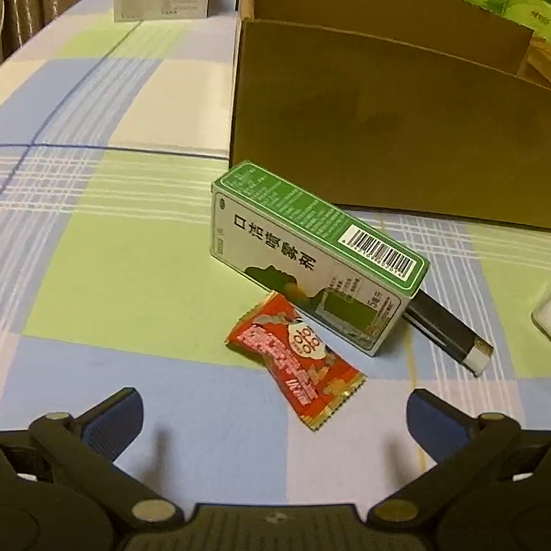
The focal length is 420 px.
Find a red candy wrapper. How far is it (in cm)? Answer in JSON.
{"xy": [296, 358], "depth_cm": 20.0}
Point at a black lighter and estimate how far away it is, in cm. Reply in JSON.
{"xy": [445, 330], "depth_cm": 23.0}
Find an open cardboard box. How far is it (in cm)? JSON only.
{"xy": [398, 117], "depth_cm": 22.4}
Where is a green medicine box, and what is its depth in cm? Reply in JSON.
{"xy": [315, 256], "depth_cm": 19.8}
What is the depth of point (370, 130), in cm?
23.2
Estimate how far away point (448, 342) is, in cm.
22.7
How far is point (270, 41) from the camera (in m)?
0.183
